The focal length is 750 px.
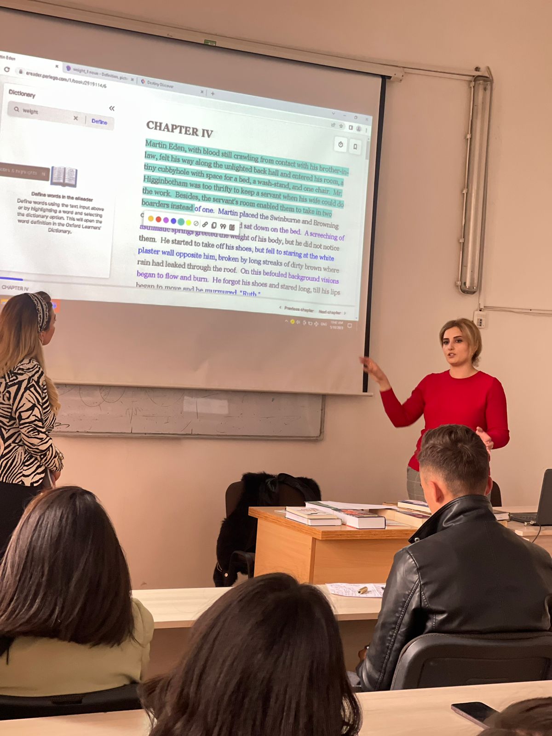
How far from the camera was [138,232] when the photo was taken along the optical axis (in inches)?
154

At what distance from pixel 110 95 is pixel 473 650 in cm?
332

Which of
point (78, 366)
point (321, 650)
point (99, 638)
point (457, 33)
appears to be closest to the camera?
point (321, 650)

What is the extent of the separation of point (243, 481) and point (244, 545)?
31 cm

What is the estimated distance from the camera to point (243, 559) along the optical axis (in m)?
3.46

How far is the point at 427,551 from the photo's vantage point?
65.7 inches

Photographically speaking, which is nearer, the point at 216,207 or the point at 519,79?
the point at 216,207

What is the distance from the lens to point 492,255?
474 cm

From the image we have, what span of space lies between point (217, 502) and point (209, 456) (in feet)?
0.86

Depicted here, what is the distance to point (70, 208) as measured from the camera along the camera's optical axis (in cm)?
378

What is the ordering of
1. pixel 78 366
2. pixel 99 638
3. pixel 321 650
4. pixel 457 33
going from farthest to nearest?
1. pixel 457 33
2. pixel 78 366
3. pixel 99 638
4. pixel 321 650

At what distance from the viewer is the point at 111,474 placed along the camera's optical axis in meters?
3.95

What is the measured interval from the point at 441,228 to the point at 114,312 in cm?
210

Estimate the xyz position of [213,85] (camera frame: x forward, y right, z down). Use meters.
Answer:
(4.04, -0.34, -1.53)

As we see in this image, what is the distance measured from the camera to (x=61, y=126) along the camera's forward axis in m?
3.75

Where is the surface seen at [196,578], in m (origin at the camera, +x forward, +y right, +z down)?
(4.13, -0.44, 1.17)

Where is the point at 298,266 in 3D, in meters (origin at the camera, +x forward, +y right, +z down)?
(4.22, 0.13, -0.57)

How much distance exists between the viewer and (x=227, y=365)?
4.11 metres

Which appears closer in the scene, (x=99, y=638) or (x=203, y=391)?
(x=99, y=638)

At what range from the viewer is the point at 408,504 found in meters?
3.14

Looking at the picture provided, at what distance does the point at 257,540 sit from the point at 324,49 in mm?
2852

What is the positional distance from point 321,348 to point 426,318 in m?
0.76

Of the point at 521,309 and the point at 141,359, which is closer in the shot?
the point at 141,359
